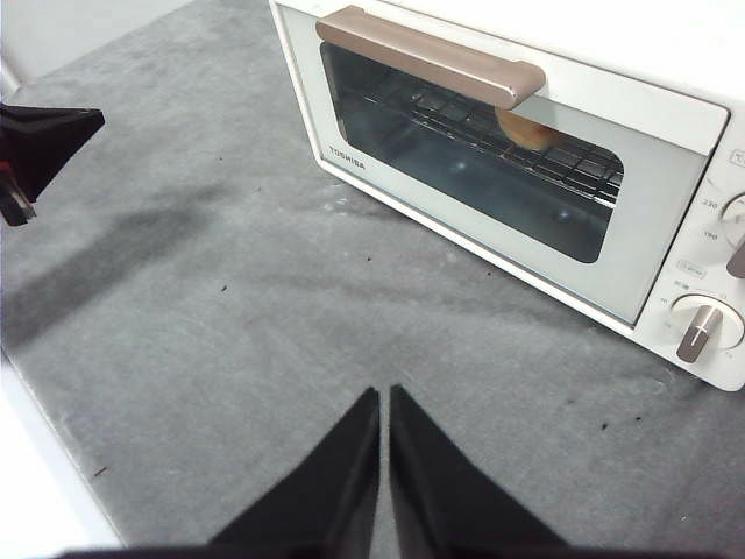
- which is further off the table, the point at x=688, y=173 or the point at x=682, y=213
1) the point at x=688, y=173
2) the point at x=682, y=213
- 1
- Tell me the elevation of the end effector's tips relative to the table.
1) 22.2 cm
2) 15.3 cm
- 1
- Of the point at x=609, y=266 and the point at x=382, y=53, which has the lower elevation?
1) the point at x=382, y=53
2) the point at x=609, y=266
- 2
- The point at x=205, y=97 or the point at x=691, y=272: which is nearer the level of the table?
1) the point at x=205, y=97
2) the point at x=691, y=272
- 1
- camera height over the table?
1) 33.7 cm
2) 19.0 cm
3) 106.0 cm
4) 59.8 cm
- 1
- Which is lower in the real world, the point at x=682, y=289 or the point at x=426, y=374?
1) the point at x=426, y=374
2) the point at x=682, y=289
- 1
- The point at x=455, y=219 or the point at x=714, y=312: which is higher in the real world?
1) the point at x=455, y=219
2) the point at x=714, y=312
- 2
